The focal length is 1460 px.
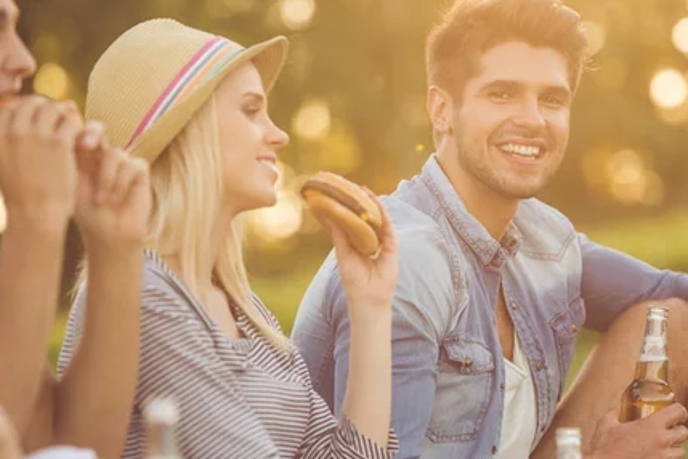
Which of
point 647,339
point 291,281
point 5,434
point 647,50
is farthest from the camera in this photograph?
point 647,50

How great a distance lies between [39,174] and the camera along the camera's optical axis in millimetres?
2934

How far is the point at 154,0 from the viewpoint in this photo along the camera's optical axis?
16237 mm

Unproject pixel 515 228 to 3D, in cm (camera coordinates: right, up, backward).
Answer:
(61, 0, -519)

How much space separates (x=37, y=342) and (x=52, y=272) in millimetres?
142

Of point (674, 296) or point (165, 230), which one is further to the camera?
point (674, 296)

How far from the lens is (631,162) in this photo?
23.6m

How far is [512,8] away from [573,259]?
93 centimetres

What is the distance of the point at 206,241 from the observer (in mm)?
3737

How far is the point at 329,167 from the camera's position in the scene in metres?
21.0

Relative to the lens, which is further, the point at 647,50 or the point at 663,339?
the point at 647,50

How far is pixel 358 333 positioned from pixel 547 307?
1380 millimetres

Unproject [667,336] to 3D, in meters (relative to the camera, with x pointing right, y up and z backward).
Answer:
(1.09, -0.36, -4.88)

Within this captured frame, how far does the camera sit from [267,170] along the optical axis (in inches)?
150

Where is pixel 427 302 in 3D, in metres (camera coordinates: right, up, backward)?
(0.26, -0.23, -4.52)

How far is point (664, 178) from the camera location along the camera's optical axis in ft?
76.4

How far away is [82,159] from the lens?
10.6 feet

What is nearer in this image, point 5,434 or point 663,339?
point 5,434

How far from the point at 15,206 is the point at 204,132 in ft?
2.86

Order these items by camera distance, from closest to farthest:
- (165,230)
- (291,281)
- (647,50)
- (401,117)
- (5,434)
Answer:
1. (5,434)
2. (165,230)
3. (291,281)
4. (401,117)
5. (647,50)

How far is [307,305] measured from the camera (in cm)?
473

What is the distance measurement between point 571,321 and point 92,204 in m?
2.42

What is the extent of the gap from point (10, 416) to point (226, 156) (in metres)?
1.11
